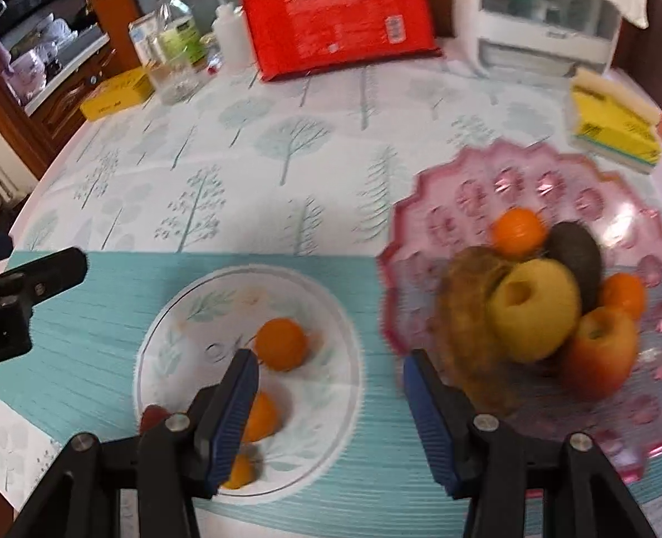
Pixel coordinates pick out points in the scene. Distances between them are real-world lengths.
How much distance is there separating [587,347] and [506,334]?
0.060 metres

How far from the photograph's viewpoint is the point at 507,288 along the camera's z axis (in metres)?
0.210

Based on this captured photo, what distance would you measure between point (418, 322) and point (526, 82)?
46.1 centimetres

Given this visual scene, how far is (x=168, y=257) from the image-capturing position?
327 millimetres

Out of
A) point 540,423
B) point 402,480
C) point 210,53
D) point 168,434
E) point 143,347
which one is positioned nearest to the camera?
point 168,434

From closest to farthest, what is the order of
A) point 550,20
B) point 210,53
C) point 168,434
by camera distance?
point 168,434, point 550,20, point 210,53

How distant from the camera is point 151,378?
0.261 m

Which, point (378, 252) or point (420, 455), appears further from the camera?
point (378, 252)

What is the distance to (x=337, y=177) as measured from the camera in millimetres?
348

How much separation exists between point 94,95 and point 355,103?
0.592m

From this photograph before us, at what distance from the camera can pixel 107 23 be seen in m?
0.521

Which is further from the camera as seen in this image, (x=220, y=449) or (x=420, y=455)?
(x=420, y=455)

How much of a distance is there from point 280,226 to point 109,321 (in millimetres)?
207

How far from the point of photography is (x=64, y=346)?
290 millimetres

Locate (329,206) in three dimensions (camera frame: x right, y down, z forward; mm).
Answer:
(-1, -61, 329)

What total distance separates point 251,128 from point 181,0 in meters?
0.372

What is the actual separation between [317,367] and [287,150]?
25.5cm

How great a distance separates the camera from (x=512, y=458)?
0.200 feet

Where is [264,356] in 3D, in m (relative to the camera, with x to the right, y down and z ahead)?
(-0.047, 0.062, 0.235)

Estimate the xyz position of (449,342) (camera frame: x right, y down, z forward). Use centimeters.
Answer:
(7.0, 4.4, 19.0)

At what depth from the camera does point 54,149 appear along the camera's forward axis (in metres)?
1.029

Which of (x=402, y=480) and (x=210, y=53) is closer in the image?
(x=402, y=480)

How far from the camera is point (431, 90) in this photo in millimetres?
417
